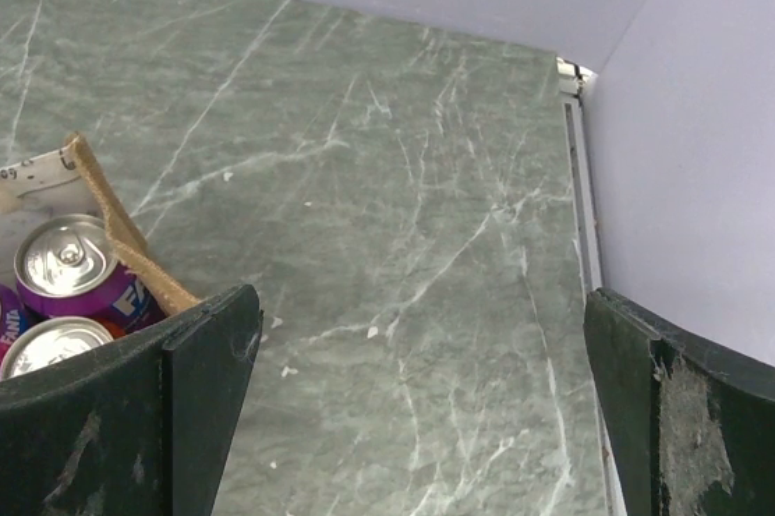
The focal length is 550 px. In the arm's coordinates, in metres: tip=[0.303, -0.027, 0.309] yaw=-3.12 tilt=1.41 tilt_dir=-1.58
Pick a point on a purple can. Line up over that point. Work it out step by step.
Purple can: pixel (71, 275)
Where the gripper would land: (350, 452)
Offset right in the picture ≈ -0.174 m
Offset up in the picture ≈ 0.073 m
Picture right, in the arm's axes = (cos(yaw), sin(yaw)) = (cos(-3.12), sin(-3.12)) = (-1.000, -0.022)
Picture up, in the arm's axes = (-sin(yaw), cos(yaw)) = (0.022, -1.000)
Move = offset right * picture right + offset up * picture up = -0.174 * (-1.000, -0.022) + 0.073 * (0.022, -1.000) = (0.176, -0.069) m
New position = tip + move = (0.303, -0.027) + (0.176, -0.069) = (0.479, -0.096) m
Length of the move = sqrt(0.176^2 + (-0.069)^2) = 0.189 m
Lined up to begin with (within 0.02 m)? 0.189 >= 0.02, so no
